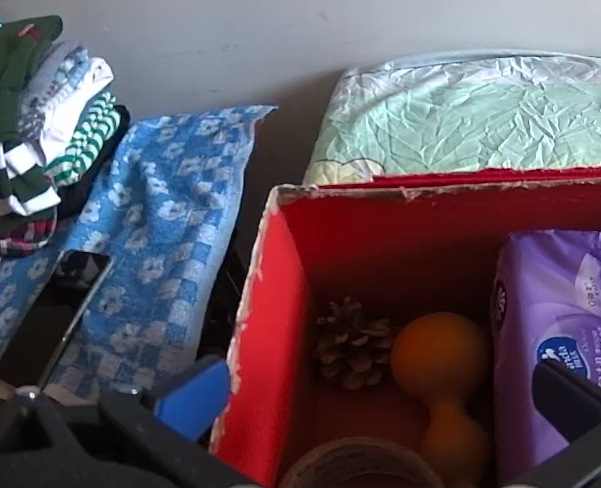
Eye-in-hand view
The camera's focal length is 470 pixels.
Assess if the spot at pixel (228,480) is at a larger distance from the camera than the spot at pixel (359,401).

No.

So how far away from us is the spot at pixel (240,377) in this picture? (Unit: cm)

I'd say 17.1 cm.

What distance is there between the spot at pixel (240,377) and the spot at pixel (228,480)? (Unit: cm)

Straight line: 10.6 cm.

Along the optical axis, what's the offset from the spot at pixel (437,222) to the spot at pixel (58,27)? (Unit: cm)

27.2 cm, approximately.

camera to the spot at pixel (277,342) distance pls
(Unit: cm)

Its depth is about 21.6 cm.

Length of the straight line joining the spot at pixel (277,342) and the spot at pixel (359,401)? (Unit: cm)

I get 8.2 cm.

From where this photo was taken, how far away is the spot at pixel (481,9)? (Unit: cm)

Estimated at 49.5 cm.

